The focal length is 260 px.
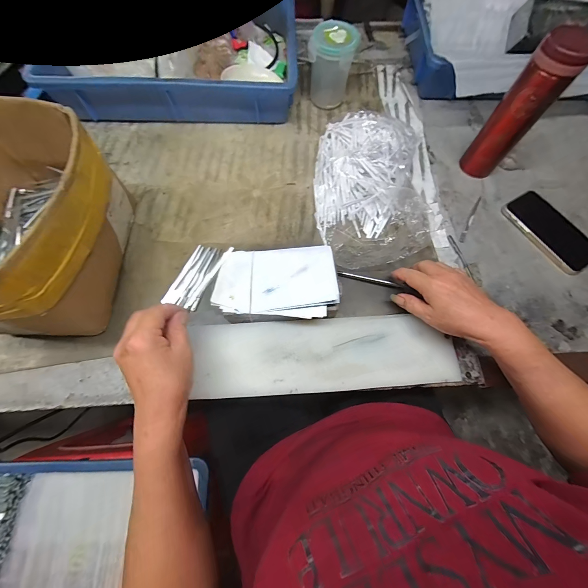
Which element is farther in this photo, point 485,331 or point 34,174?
point 34,174

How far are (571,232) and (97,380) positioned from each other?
29.18 inches

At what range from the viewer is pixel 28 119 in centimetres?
31.0

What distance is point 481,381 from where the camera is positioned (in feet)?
1.135

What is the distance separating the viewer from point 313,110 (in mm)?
525

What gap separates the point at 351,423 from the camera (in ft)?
1.336

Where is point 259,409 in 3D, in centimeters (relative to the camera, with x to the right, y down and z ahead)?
(-6.5, 21.7, 49.9)

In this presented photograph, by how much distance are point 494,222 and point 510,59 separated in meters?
0.305

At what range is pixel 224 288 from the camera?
341mm

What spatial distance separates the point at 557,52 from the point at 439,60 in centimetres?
19.9

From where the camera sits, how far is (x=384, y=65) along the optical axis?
1.889 ft

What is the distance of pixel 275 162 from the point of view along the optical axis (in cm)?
47.6

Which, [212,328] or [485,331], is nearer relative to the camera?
[485,331]

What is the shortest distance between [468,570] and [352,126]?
20.92 inches

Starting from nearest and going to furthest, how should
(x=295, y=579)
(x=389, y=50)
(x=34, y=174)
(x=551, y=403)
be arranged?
(x=295, y=579) < (x=551, y=403) < (x=34, y=174) < (x=389, y=50)

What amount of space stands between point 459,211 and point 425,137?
170mm

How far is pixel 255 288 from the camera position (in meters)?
0.343

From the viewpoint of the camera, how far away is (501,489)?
18.9cm

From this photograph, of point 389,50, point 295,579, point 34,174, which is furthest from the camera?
point 389,50

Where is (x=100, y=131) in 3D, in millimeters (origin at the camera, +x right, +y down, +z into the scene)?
(-360, -303, 490)

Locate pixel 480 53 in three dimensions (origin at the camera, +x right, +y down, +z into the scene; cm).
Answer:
(33.6, -43.4, 47.6)

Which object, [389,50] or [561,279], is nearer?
[561,279]

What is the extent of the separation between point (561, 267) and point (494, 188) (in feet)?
0.544
